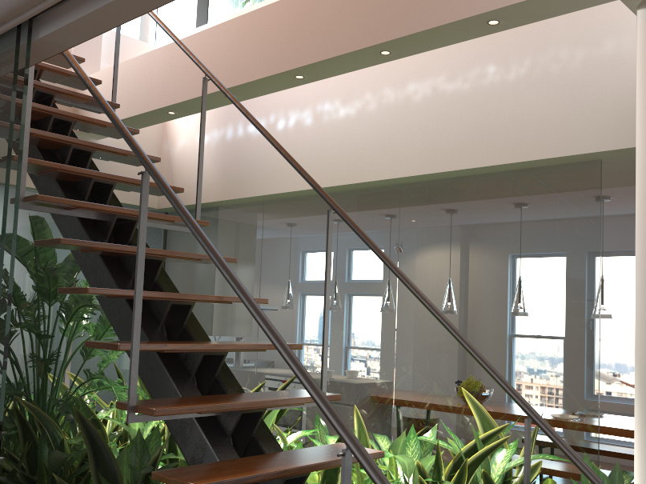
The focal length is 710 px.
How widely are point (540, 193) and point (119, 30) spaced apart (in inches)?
93.0

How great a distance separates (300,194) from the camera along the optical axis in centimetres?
473

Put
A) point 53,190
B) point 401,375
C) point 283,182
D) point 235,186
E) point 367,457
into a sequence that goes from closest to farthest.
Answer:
point 367,457, point 53,190, point 401,375, point 283,182, point 235,186

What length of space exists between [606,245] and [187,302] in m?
6.56

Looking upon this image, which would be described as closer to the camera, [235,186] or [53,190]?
[53,190]

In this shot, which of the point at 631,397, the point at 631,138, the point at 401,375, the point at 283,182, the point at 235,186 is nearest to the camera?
the point at 631,138

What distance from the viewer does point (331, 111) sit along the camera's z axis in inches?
177

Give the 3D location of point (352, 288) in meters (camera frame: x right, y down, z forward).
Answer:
(0.18, 0.29, 4.40)

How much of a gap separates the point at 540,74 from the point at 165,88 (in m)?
2.23

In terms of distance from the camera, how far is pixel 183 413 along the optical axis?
1.99 metres

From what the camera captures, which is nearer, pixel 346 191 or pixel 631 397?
pixel 346 191

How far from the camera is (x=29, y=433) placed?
3.41 meters

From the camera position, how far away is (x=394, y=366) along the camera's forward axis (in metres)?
4.12

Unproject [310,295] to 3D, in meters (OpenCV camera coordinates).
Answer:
(-0.08, 0.35, 4.65)

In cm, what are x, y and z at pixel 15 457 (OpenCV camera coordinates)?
(-151, 106, 346)

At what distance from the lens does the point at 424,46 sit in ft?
10.7

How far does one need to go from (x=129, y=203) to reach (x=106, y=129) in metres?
2.09

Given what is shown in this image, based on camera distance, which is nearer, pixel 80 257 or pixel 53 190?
pixel 80 257

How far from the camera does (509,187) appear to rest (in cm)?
374

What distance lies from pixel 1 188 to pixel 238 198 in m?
2.91

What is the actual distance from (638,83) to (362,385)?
246 cm

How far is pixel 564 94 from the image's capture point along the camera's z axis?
3.43m

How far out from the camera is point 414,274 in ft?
13.4
